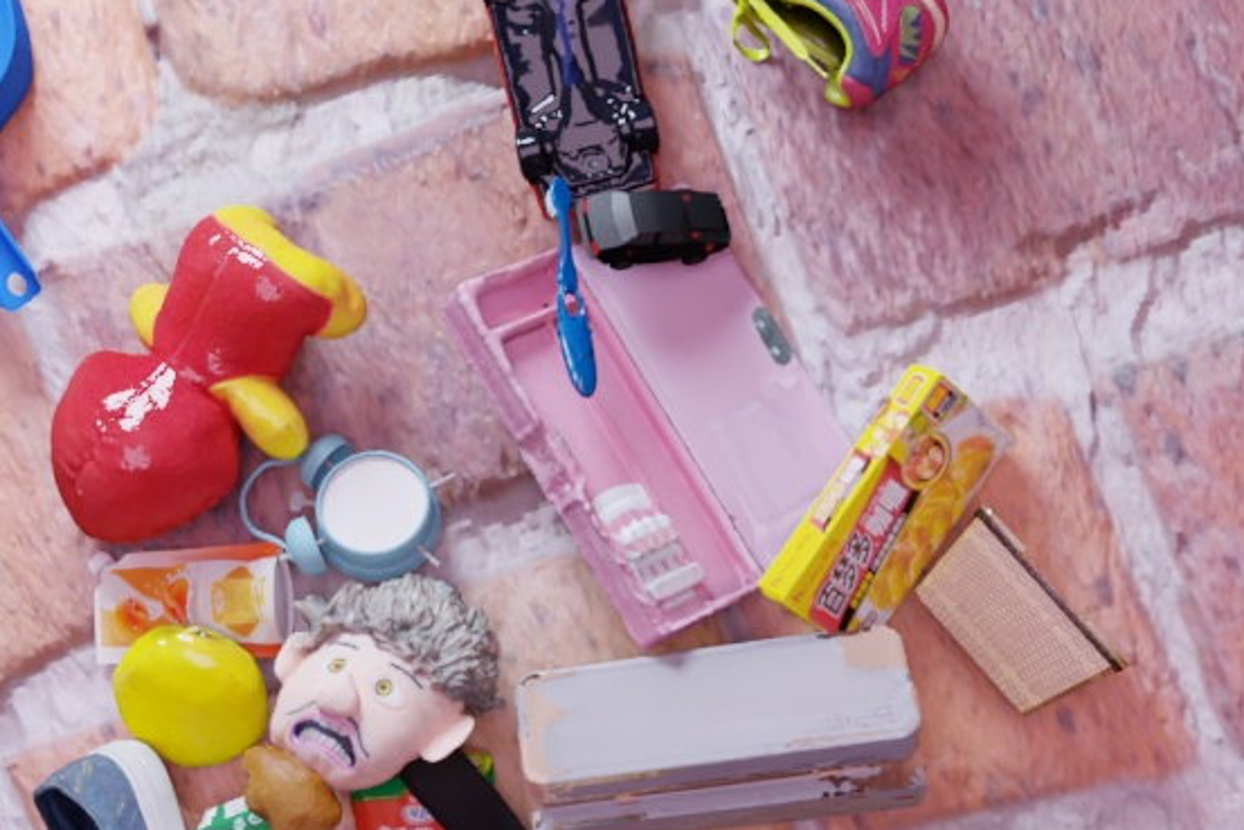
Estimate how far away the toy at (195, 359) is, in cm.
120.5
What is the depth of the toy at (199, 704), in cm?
121.0
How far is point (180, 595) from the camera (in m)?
1.212
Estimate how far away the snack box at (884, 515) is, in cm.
114.3
